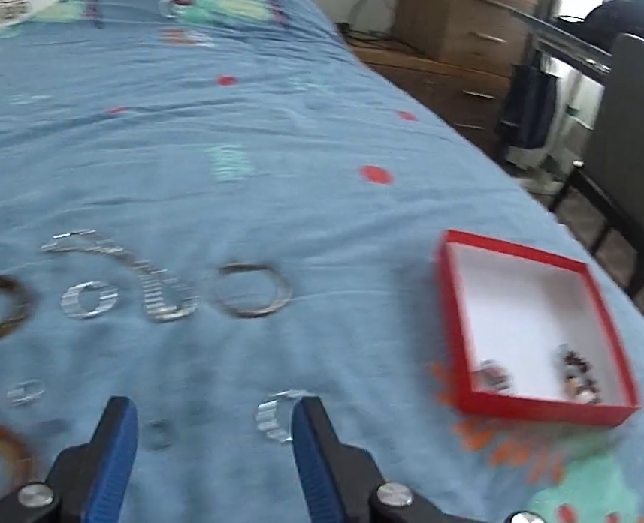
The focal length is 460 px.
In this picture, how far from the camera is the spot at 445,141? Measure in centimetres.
82.2
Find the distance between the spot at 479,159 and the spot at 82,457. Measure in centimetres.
82.7
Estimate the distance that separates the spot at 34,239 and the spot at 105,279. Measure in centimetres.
10.1
